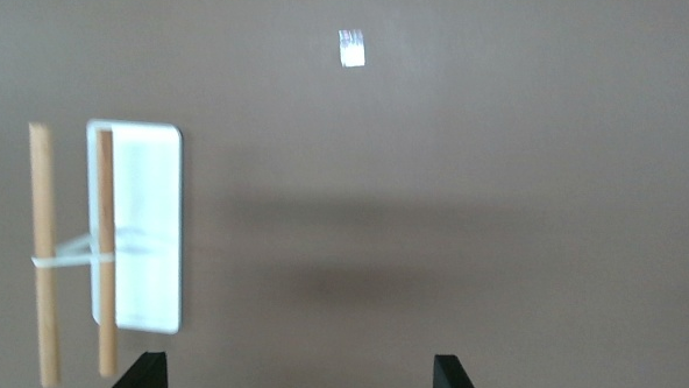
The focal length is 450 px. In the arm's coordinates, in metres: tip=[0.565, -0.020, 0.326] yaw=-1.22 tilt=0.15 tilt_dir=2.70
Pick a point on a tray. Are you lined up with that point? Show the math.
Tray: pixel (146, 258)
Going straight down, the gripper lands at: (353, 192)
Offset right in the picture ≈ -0.240 m
Offset up in the picture ≈ -0.077 m
Picture right, in the arm's axes = (cos(yaw), sin(yaw)) = (cos(-1.22), sin(-1.22)) = (0.344, -0.939)
Picture up, in the arm's axes = (-sin(yaw), cos(yaw)) = (0.939, 0.344)
Move = offset right × picture right + offset up × picture up = -0.240 × (0.344, -0.939) + (-0.077) × (0.939, 0.344) = (-0.155, 0.199) m
Target = tip + move = (0.565, -0.020) + (-0.155, 0.199) = (0.410, 0.179) m
Distance to move = √((-0.155)² + 0.199²) = 0.252 m
Lined up (within 0.02 m)? 0.252 ≥ 0.02, so no
